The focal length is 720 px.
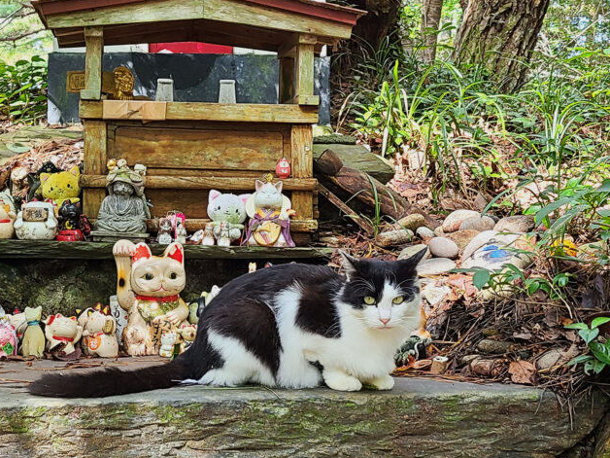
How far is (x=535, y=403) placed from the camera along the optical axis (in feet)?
8.65

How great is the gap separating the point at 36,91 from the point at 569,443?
20.5ft

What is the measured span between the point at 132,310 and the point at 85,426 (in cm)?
121

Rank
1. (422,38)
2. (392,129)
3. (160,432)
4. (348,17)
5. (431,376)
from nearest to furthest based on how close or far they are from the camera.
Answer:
(160,432) → (431,376) → (348,17) → (392,129) → (422,38)

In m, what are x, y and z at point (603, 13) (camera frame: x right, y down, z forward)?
(4.78, -3.45, 11.41)

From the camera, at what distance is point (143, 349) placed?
3468mm

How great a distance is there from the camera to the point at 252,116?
421 centimetres

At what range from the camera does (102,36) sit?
409 cm

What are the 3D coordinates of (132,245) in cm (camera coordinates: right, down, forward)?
(-86, 8, 357)

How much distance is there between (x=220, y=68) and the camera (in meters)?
6.04

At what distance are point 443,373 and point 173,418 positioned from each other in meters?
1.24

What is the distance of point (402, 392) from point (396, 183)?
9.89 ft

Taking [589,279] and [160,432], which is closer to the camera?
[160,432]

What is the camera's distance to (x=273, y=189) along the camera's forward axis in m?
4.05

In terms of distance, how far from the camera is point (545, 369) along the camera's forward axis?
9.32ft

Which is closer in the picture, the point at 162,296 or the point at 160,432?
the point at 160,432

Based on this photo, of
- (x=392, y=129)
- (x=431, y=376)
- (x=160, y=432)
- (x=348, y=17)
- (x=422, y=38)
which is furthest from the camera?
(x=422, y=38)

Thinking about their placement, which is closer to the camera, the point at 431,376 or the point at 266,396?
the point at 266,396

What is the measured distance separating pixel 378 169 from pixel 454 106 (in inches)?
51.2

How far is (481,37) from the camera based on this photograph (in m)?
7.09

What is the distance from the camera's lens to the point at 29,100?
6.91 metres

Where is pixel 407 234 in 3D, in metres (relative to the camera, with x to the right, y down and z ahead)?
(0.64, 0.04, 4.49)

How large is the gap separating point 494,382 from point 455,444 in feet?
1.23
